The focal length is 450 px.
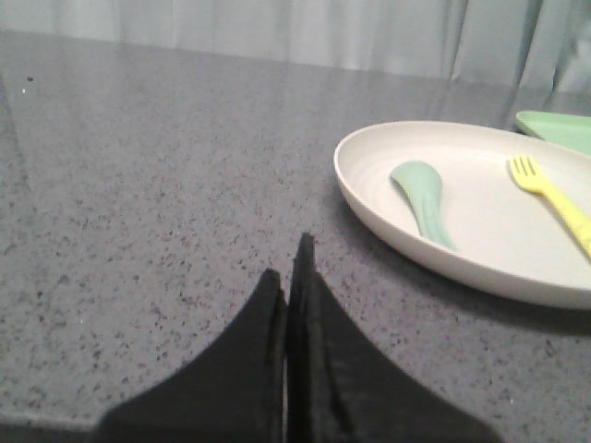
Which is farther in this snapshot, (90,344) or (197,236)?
(197,236)

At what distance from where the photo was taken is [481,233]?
0.978 feet

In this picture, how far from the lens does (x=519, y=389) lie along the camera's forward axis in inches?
7.42

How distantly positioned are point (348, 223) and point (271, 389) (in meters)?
0.227

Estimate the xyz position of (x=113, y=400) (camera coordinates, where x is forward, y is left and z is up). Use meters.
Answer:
(0.165, 0.066, -0.072)

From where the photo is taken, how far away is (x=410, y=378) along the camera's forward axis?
0.240 feet

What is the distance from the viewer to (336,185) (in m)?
0.346

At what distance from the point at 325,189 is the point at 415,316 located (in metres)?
0.137

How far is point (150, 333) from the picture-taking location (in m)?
0.195

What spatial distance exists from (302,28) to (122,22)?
0.909 feet

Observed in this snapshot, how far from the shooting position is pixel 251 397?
0.210 feet

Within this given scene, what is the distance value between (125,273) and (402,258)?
15.2 centimetres

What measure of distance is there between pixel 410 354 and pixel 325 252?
0.080 metres

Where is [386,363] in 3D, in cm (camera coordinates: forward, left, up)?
(7.8, -1.5, -2.8)

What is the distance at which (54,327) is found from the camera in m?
0.192

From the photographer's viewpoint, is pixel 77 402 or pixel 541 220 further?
pixel 541 220

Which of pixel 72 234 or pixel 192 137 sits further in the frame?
pixel 192 137

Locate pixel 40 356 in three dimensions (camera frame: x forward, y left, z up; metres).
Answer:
(0.178, 0.100, -0.061)

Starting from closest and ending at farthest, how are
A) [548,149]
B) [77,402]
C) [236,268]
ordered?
[77,402] → [236,268] → [548,149]

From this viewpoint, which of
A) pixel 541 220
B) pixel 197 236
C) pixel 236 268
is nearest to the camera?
pixel 236 268

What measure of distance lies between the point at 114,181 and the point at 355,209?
6.57 inches

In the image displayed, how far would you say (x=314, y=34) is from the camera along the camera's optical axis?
2.303 ft

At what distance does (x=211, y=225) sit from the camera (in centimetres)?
27.5
